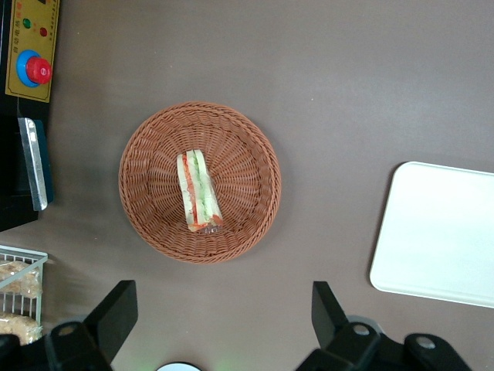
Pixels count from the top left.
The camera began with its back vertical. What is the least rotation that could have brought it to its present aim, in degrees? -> 80
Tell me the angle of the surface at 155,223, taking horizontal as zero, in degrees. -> 52
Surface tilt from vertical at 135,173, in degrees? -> 29
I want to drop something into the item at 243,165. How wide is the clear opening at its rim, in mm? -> 275
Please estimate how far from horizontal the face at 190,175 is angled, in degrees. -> 43
